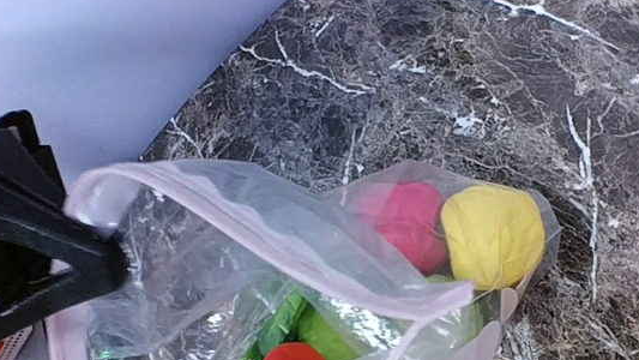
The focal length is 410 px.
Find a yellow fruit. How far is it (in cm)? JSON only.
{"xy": [492, 222], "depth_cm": 25.1}
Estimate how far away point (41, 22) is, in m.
0.415
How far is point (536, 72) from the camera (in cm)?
34.5
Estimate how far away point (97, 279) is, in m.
0.099
